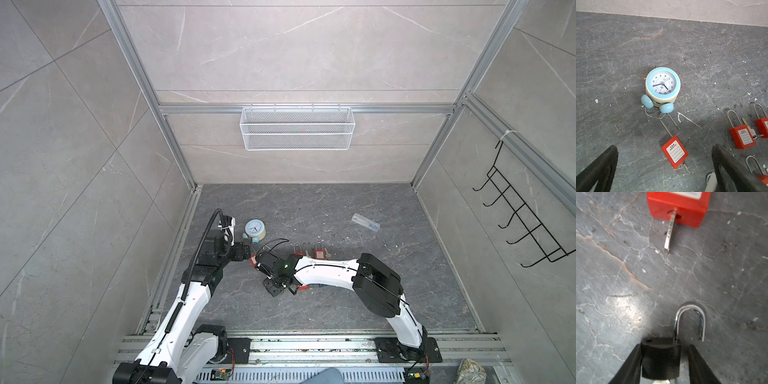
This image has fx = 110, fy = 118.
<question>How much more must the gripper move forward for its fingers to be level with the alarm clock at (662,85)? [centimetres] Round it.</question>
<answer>About 16 centimeters along the axis.</answer>
